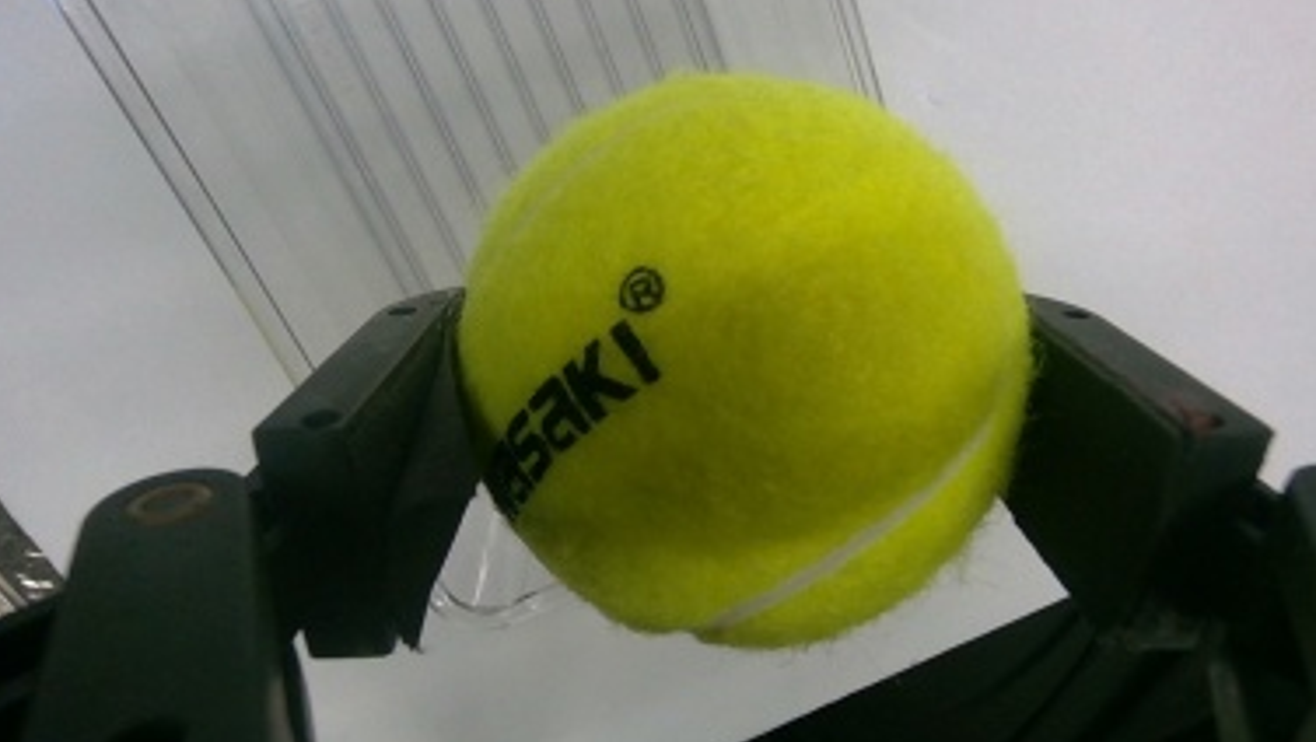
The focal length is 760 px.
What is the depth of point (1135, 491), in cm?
7.9
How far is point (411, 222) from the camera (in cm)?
17.6
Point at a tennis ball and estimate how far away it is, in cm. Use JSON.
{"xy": [740, 334], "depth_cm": 7.6}
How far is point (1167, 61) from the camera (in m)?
0.200
